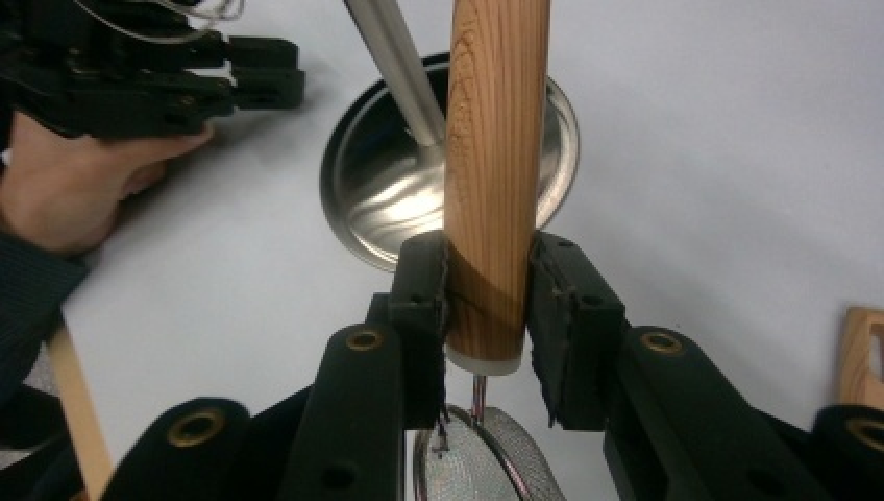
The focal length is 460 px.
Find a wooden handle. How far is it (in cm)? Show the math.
Location: (495, 147)
Opposite edges: (444, 183), (536, 189)
Size in pixels = sqrt((536 - 444)**2 + (189 - 183)**2) = 92 px
Actual size ~ 2.0 cm
Depth = focal length * actual size / size in pixels = 460 * 2.0 / 92 = 10.0 cm
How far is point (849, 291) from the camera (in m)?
0.178
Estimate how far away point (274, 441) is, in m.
0.063
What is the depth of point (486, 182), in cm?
9.3
